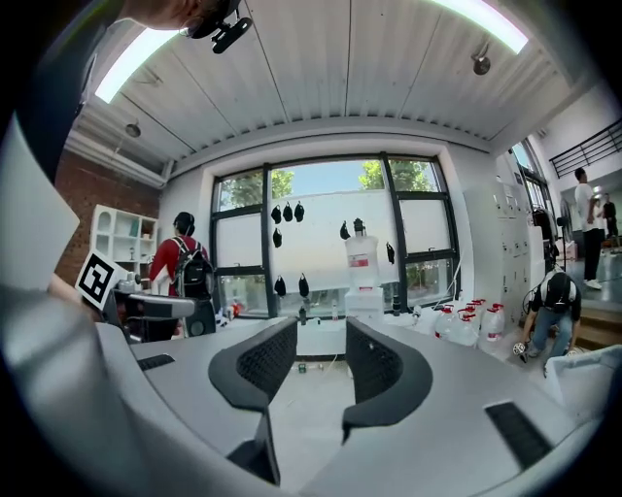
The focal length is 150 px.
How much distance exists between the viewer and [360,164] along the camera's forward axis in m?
1.890

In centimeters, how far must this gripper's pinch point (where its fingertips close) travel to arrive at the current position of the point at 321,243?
174.0

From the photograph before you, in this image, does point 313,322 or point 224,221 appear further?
point 224,221

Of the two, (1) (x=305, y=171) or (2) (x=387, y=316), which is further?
(1) (x=305, y=171)

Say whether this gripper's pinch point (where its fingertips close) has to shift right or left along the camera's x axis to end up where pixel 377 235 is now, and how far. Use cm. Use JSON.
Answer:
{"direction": "right", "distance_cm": 76.2}

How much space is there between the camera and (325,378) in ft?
3.689

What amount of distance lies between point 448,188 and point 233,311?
3499 mm

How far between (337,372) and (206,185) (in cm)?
293.4

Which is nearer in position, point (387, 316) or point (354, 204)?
point (387, 316)

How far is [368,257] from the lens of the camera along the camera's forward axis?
113.3 cm

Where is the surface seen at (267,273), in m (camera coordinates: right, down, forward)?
(-0.633, 0.328, 1.794)

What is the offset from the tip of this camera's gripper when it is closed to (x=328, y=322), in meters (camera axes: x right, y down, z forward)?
(0.127, 0.843, 1.529)

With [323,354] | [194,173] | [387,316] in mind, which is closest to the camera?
[323,354]

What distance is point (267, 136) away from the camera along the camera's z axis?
155.0 cm

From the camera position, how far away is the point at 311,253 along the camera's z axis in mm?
1844

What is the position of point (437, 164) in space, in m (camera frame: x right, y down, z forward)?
(1.839, -1.275, 1.708)

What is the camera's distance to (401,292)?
1.630 meters

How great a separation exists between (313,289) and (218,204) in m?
1.953

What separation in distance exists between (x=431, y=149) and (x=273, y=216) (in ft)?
8.165

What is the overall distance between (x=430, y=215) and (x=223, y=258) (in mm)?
2968

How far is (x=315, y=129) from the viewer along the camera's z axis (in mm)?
1502

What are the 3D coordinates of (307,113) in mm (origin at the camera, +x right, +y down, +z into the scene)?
(-124, -1625, 1411)

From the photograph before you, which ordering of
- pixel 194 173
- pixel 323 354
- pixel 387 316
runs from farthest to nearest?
pixel 194 173, pixel 387 316, pixel 323 354

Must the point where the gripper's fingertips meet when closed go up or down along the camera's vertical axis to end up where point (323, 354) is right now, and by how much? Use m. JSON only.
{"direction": "down", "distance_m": 1.121}

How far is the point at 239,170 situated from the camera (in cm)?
197.0

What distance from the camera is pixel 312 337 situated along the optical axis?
142.8cm

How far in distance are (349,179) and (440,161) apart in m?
1.493
